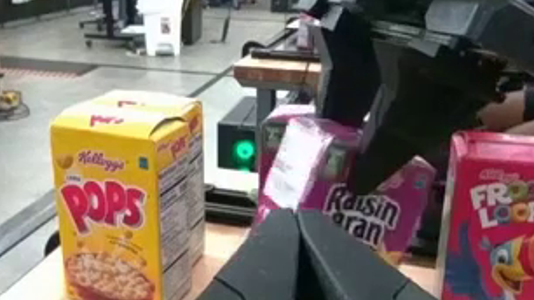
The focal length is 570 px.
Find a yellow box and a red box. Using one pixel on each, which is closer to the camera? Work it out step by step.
Yellow box: pixel (117, 147), depth ≈ 32.5 cm
Red box: pixel (526, 182), depth ≈ 29.3 cm
Depths: 29.3 < 32.5
Answer: red box
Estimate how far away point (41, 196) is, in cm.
267.1
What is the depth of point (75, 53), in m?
5.261
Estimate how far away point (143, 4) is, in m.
5.379
